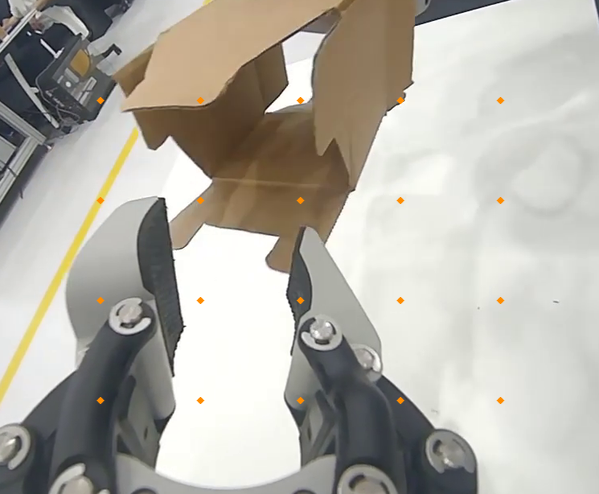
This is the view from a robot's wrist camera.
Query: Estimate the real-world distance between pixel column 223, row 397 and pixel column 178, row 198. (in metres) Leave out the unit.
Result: 0.337
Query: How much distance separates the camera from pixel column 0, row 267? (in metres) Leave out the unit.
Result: 2.112
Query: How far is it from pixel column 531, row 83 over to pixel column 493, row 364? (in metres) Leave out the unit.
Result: 0.301
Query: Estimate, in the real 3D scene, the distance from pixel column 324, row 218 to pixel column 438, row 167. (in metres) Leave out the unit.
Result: 0.304
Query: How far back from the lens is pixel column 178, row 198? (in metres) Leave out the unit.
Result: 0.614
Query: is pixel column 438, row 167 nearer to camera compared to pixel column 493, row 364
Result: no
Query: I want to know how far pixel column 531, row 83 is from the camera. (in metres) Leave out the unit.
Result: 0.440
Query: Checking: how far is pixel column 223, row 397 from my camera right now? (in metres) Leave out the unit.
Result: 0.416
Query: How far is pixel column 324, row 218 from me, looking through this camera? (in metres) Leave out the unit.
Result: 0.178
